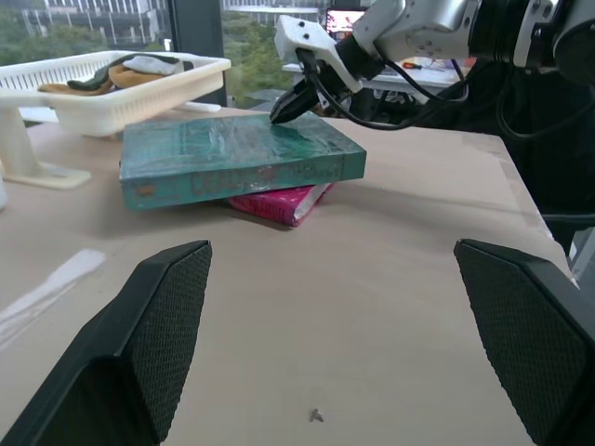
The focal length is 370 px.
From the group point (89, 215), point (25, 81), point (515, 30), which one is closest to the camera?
point (515, 30)

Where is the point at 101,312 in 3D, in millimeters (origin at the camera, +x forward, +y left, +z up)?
(65, 35, -16)

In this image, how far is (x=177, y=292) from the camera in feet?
0.254

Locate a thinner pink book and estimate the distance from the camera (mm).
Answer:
(278, 202), 347 mm

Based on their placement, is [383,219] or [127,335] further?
[383,219]

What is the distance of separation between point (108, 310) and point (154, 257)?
0.76 inches

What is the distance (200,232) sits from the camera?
13.03 inches

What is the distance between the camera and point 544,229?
36.7 centimetres

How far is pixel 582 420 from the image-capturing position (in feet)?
0.192

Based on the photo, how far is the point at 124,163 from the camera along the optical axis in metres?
0.334

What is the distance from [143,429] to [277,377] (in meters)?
0.150

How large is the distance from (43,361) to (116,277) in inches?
3.00

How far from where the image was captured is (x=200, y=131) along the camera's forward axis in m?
0.418

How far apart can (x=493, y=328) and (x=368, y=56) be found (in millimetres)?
343

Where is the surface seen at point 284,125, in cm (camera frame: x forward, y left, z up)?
(43.9, 1.3, 12.0)

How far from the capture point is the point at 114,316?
0.063 metres

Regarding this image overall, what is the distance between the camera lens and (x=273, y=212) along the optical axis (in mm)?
349

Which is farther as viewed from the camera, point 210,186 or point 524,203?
point 524,203
